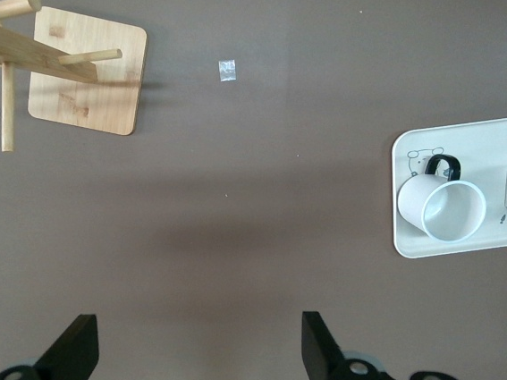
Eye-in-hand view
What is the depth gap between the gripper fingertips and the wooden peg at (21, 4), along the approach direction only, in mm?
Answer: 51 millimetres
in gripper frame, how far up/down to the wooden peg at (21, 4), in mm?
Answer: 167 millimetres up
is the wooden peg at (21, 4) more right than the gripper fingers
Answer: no
